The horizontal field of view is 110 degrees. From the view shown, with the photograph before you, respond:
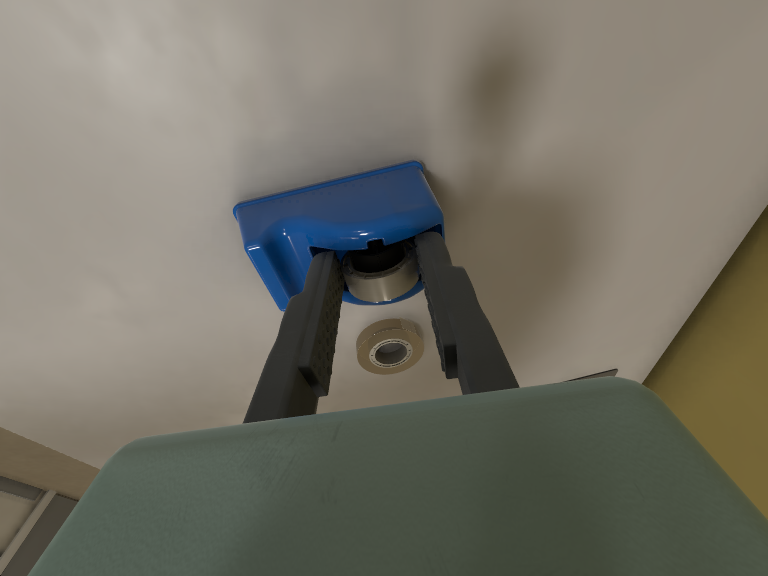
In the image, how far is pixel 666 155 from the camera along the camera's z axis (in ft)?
0.523

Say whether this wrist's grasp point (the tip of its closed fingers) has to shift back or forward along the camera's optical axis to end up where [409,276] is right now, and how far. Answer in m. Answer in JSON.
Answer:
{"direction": "back", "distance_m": 0.020}

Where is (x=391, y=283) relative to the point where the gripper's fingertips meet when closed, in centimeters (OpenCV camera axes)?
(0.6, 2.1, -2.3)

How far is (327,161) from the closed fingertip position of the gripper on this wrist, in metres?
0.047

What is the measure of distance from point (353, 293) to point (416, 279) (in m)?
0.028

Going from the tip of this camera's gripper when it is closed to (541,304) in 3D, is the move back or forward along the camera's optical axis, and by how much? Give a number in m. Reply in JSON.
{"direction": "forward", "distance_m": 0.088}

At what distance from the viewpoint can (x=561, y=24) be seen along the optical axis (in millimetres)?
116

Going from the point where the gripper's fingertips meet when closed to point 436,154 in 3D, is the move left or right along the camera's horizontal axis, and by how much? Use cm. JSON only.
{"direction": "right", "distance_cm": 3.0}

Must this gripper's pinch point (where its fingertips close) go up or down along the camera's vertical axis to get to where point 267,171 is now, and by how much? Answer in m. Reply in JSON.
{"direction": "up", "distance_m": 0.035}

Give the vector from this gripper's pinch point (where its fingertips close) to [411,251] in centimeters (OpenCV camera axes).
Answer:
(1.5, 0.6, -1.3)

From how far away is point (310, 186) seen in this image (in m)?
0.135

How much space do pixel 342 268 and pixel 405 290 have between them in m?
0.029

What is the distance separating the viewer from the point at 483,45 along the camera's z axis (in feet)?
0.383

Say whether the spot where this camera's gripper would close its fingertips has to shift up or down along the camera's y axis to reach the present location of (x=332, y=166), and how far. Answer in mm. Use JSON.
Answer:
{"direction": "up", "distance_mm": 38}

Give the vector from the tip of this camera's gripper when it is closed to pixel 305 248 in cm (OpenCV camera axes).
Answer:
(-3.3, 0.5, -1.0)

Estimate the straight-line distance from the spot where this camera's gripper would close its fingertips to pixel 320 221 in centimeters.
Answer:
3.1

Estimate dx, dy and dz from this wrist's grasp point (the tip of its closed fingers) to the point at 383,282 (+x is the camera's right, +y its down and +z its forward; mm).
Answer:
(3, 20, -24)

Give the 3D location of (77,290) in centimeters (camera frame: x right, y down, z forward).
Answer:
(-17.6, 0.1, 15.6)

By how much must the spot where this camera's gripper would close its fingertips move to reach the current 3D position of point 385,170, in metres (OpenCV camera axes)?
(0.004, -0.036, 0.002)
